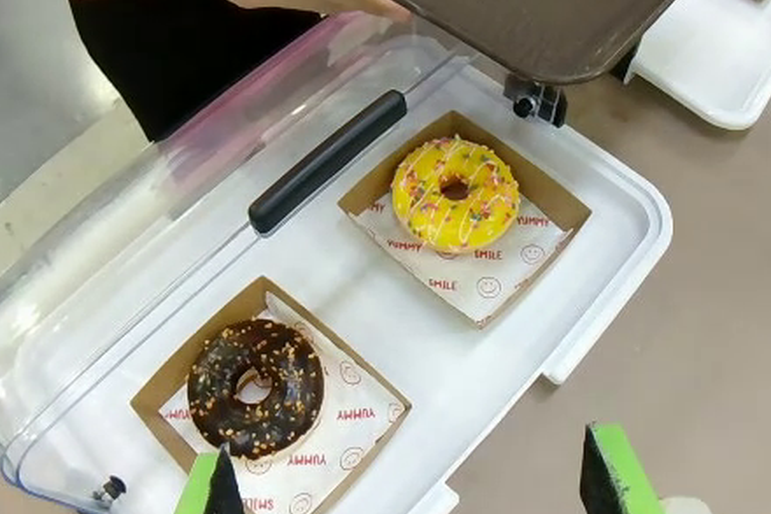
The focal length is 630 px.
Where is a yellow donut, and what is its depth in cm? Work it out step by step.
Position in the image: (456, 197)
Edges: (413, 153), (497, 237)
Span in the image = sqrt((497 - 413)^2 + (237 - 153)^2) = 119 px
Physical span: about 9.0 cm
Depth = focal length * physical span / span in the image = 630 * 9.0 / 119 = 47.6 cm
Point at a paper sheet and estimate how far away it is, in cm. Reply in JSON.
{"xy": [284, 485], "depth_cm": 39.6}
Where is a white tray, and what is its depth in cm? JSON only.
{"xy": [459, 372], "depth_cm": 43.1}
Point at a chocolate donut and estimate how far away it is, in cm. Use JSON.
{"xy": [261, 428], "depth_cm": 38.4}
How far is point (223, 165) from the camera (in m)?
0.501
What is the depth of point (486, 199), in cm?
46.0
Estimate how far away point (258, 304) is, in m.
0.439
